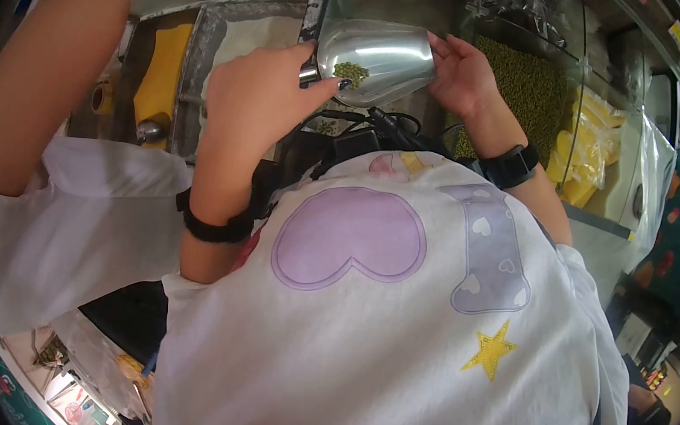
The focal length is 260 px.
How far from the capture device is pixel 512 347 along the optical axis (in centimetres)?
10.8

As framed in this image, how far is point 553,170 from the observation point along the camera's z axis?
0.463 m

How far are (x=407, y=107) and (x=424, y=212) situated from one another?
0.533m

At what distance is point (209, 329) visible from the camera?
127 mm

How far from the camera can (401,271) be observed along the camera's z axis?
0.131 meters

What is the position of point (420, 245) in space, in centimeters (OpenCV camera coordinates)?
(4.3, 1.8, 13.5)

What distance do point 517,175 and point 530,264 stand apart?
0.138 m

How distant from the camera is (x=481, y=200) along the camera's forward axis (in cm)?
14.4

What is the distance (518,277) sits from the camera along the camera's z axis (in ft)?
0.378

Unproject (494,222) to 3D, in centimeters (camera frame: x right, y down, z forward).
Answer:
(9.0, 0.7, 13.4)

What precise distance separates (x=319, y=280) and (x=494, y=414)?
0.123 meters

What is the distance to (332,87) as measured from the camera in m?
0.208

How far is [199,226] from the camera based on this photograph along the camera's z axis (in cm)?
21.7

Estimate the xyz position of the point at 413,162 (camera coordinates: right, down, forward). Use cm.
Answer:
(6.7, -4.6, 23.0)

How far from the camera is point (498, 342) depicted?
10.9cm

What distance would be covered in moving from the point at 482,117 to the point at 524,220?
0.481 feet
